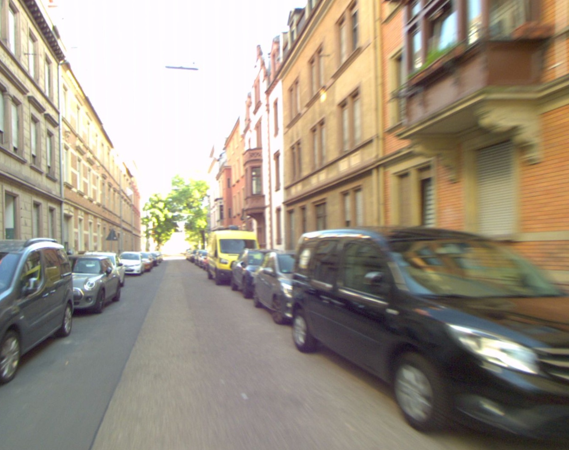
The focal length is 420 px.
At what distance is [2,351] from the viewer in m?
4.23

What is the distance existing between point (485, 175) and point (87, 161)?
76.7ft

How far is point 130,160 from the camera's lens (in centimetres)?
5237

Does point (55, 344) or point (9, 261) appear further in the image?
point (55, 344)

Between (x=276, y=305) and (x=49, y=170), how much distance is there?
15185 mm

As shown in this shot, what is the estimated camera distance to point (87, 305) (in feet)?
29.8

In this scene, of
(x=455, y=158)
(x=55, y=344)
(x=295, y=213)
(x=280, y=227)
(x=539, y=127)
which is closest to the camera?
(x=55, y=344)

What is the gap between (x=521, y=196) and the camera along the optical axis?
341 inches

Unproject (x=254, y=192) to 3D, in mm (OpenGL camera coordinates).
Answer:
(-2576, 2453, -32572)

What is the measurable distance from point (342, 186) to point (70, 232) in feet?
48.6

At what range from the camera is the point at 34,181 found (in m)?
15.4

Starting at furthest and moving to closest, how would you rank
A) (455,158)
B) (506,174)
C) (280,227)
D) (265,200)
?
(265,200) → (280,227) → (455,158) → (506,174)

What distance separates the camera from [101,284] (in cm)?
979

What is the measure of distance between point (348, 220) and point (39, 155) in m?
13.0

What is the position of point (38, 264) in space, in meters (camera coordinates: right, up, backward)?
(-3.79, -0.59, -5.78)

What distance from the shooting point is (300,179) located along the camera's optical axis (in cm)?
2167

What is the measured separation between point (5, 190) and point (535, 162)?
46.3ft

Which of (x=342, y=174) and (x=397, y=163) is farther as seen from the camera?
(x=342, y=174)

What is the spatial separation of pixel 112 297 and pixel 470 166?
31.1 feet

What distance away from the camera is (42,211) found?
52.8 feet

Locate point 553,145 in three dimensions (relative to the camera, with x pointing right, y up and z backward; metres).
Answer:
(4.37, 1.29, -8.11)

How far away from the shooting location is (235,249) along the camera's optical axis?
834 inches
